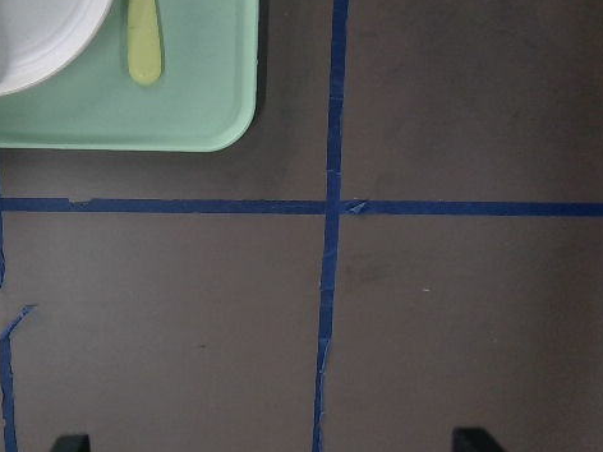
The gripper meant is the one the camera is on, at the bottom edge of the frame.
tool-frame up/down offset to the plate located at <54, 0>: 18.5cm up
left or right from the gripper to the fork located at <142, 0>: Left
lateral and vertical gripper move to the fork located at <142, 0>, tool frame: 6.8cm left, 18.5cm up
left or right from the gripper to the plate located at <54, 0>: Left
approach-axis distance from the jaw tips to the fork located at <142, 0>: 25.0cm
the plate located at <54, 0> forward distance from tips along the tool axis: 24.9cm
